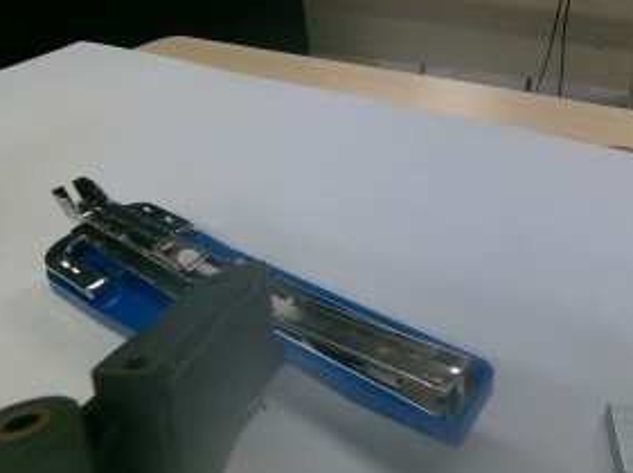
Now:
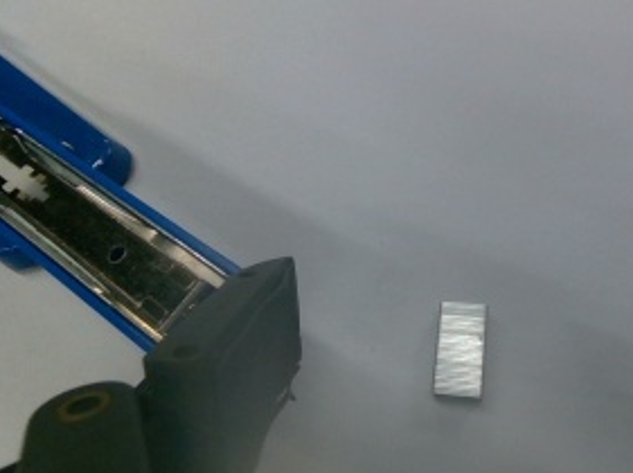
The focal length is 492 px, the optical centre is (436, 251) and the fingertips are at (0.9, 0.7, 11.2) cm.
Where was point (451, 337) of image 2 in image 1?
[625, 428]
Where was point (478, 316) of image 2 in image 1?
out of view
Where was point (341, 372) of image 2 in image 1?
[530, 469]
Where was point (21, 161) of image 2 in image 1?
[284, 295]
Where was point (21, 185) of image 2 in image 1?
[286, 311]
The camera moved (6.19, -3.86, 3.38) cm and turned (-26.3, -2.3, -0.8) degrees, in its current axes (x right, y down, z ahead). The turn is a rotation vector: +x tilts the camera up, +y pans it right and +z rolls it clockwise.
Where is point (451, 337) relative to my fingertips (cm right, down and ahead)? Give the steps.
Same point in image 1: (625, 428)
Lens distortion: small
Without the rotation = (625, 428) rotated by (26.3, 2.3, 0.8) degrees = (636, 198)
Parallax in x = 636 - 451 = 185 px
Pixels from centre = 636 - 436 = 200 px
Depth = (focal length * move right - pixels from centre * move ahead) / parallax = (492 * 6.19 - 200 * 3.38) / 185 = (3045.48 - 676) / 185 = 2369.48 / 185 = 12.8 cm
Right of the camera = (x - centre x) * depth / focal length = (451 - 436) * 12.8 / 492 = 0.4 cm
Down from the camera = (y - centre y) * depth / focal length = (337 - 251) * 12.8 / 492 = 2.2 cm
From the fingertips = (right, down, depth) - fingertips = (0.4, 2.2, 12.8) - (0.9, 0.7, 11.2) = (-0.5, 1.5, 1.6) cm
Is that point where the fingertips would close? no
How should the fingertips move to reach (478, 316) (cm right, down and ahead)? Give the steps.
Same point in image 1: out of view, so can't triangulate
Depth by eye: about 12.8 cm
Right of the camera = (x - centre x) * depth / focal length = (478 - 436) * 12.8 / 492 = 1.1 cm
Down from the camera = (y - centre y) * depth / focal length = (316 - 251) * 12.8 / 492 = 1.7 cm
From the fingertips = (right, down, depth) - fingertips = (1.1, 1.7, 12.8) - (0.9, 0.7, 11.2) = (0.2, 1.0, 1.6) cm
Is that point where the fingertips would close? maybe
